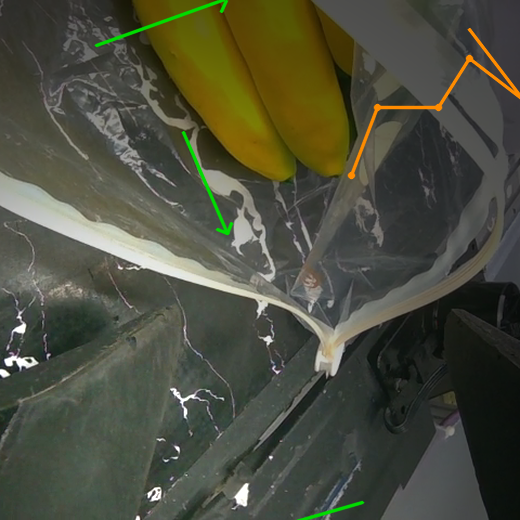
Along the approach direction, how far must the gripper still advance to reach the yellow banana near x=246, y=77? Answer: 10.5cm
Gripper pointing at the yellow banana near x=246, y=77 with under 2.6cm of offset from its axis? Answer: no
